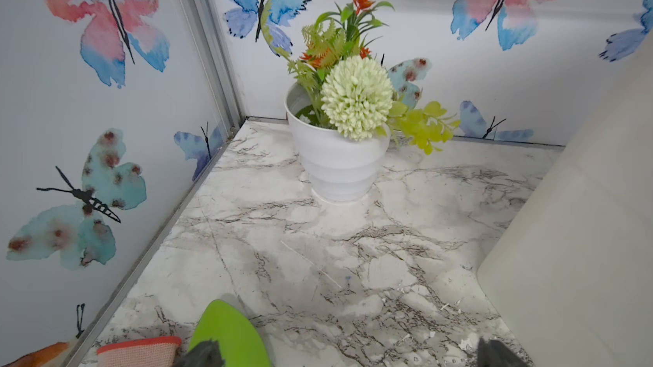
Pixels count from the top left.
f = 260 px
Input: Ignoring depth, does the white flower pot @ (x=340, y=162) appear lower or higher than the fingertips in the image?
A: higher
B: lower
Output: A
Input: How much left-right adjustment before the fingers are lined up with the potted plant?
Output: 5 mm to the right
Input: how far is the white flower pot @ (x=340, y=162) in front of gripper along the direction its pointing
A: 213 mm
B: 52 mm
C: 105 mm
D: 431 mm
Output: A
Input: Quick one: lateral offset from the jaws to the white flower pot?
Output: 2 mm to the left
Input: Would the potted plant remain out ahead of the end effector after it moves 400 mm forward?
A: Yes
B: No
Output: B
